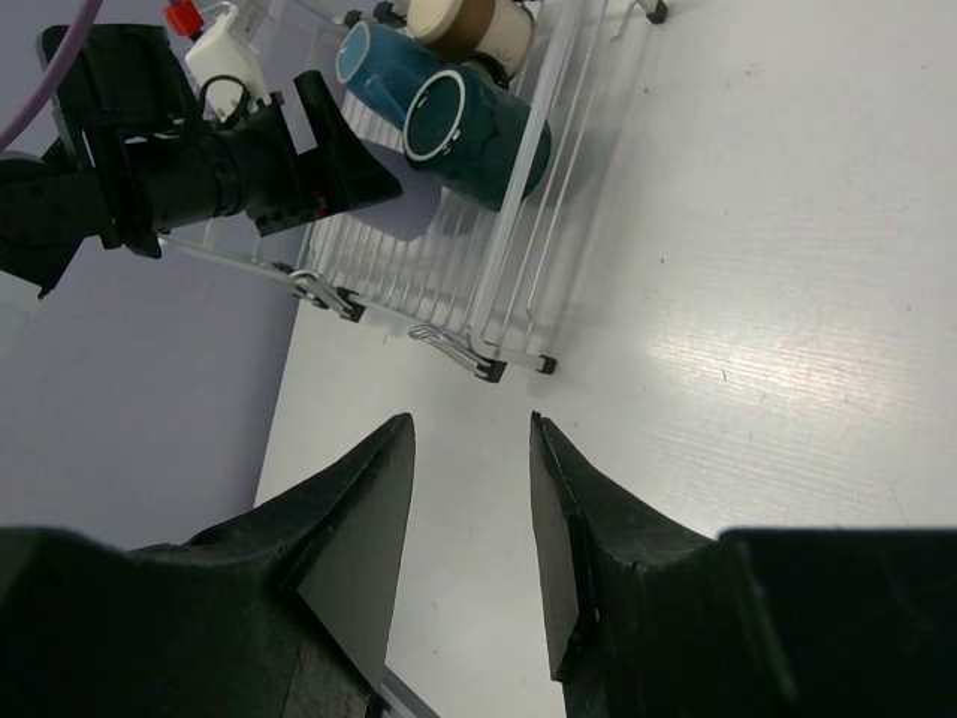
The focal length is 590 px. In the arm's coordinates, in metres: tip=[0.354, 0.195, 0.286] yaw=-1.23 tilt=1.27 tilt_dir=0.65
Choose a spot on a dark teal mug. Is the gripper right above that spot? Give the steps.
Dark teal mug: at (464, 133)
Going straight down, the gripper lands at: (817, 477)
Offset right in the image ~ -0.157 m
Offset up in the image ~ 0.237 m
Image right, in the arm's axes = (cos(yaw), sin(yaw)) = (cos(-1.23), sin(-1.23)) = (0.334, -0.942)
Image up, in the arm's axes = (-sin(yaw), cos(yaw)) = (0.942, 0.334)
Move = offset right * image right + offset up * image up = -0.157 * (0.334, -0.942) + 0.237 * (0.942, 0.334) = (0.171, 0.227) m
Target = tip + move = (0.354, 0.195) + (0.171, 0.227) = (0.525, 0.422) m
Distance to move = sqrt(0.171**2 + 0.227**2) = 0.284 m
Lined up (within 0.02 m)? 0.284 >= 0.02, so no
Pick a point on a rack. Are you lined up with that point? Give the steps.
Rack: at (483, 283)
Going straight down, the gripper lands at: (817, 477)
Offset right in the image ~ -0.169 m
Offset up in the image ~ 0.137 m
Image right, in the arm's axes = (cos(yaw), sin(yaw)) = (cos(-1.23), sin(-1.23)) = (0.334, -0.942)
Image up, in the arm's axes = (-sin(yaw), cos(yaw)) = (0.942, 0.334)
Move = offset right * image right + offset up * image up = -0.169 * (0.334, -0.942) + 0.137 * (0.942, 0.334) = (0.073, 0.205) m
Target = tip + move = (0.354, 0.195) + (0.073, 0.205) = (0.427, 0.400) m
Distance to move = sqrt(0.073**2 + 0.205**2) = 0.218 m
Lined up (within 0.02 m)? 0.218 >= 0.02, so no
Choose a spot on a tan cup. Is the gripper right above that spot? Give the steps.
Tan cup: at (456, 29)
Going straight down, the gripper lands at: (817, 477)
Offset right in the image ~ -0.176 m
Offset up in the image ~ 0.345 m
Image right, in the arm's axes = (cos(yaw), sin(yaw)) = (cos(-1.23), sin(-1.23)) = (0.334, -0.942)
Image up, in the arm's axes = (-sin(yaw), cos(yaw)) = (0.942, 0.334)
Move = offset right * image right + offset up * image up = -0.176 * (0.334, -0.942) + 0.345 * (0.942, 0.334) = (0.266, 0.281) m
Target = tip + move = (0.354, 0.195) + (0.266, 0.281) = (0.620, 0.476) m
Distance to move = sqrt(0.266**2 + 0.281**2) = 0.387 m
Lined up (within 0.02 m)? 0.387 >= 0.02, so no
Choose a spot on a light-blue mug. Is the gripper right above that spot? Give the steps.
Light-blue mug: at (383, 66)
Going straight down, the gripper lands at: (817, 477)
Offset right in the image ~ -0.245 m
Offset up in the image ~ 0.341 m
Image right, in the arm's axes = (cos(yaw), sin(yaw)) = (cos(-1.23), sin(-1.23)) = (0.334, -0.942)
Image up, in the arm's axes = (-sin(yaw), cos(yaw)) = (0.942, 0.334)
Move = offset right * image right + offset up * image up = -0.245 * (0.334, -0.942) + 0.341 * (0.942, 0.334) = (0.239, 0.345) m
Target = tip + move = (0.354, 0.195) + (0.239, 0.345) = (0.593, 0.540) m
Distance to move = sqrt(0.239**2 + 0.345**2) = 0.420 m
Lined up (within 0.02 m)? 0.420 >= 0.02, so no
